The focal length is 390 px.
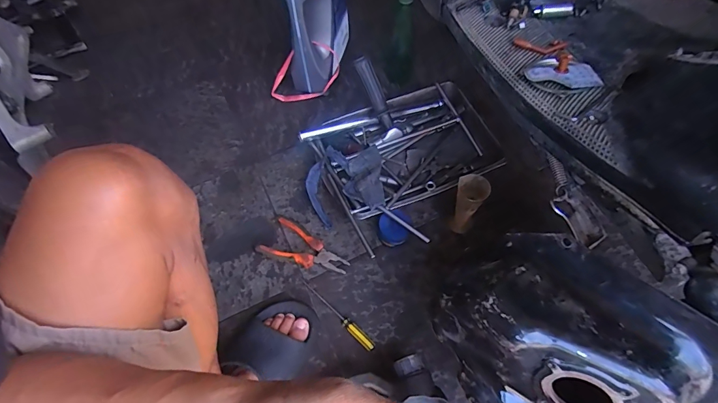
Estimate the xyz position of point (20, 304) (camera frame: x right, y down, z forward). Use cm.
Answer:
(-25.1, 7.6, 28.7)

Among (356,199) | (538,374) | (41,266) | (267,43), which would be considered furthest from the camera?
(267,43)

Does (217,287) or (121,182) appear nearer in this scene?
(121,182)

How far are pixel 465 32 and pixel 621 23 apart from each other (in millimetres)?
241

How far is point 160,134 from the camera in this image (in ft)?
2.875

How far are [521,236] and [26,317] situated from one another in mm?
487

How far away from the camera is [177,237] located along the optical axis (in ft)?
1.140

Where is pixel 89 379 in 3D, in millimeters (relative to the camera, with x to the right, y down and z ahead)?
(-181, 120, 260)

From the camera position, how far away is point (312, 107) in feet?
2.901

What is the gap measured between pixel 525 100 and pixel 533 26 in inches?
7.25

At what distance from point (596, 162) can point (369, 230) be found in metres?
0.405

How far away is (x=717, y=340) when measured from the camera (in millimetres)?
346

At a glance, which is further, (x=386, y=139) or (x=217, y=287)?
(x=386, y=139)

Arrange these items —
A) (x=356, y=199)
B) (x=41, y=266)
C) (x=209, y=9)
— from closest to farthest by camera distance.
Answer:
(x=41, y=266), (x=356, y=199), (x=209, y=9)

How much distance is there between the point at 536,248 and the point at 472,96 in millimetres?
487

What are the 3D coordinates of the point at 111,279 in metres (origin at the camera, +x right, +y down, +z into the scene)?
(-0.195, 0.062, 0.305)

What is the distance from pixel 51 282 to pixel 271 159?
1.854 feet

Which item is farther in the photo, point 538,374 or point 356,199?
point 356,199

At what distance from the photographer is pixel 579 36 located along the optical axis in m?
0.595

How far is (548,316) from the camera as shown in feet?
1.329

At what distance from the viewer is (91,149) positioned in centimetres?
31.7

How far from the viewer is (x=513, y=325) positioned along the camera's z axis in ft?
1.342

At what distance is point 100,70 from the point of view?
101.6cm
